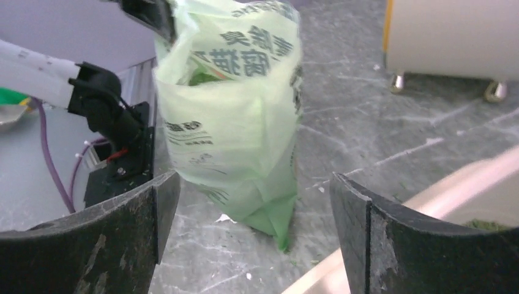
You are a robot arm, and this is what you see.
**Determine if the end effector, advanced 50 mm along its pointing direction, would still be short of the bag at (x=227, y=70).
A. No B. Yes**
B.

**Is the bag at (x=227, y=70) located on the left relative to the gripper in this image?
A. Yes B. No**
A.

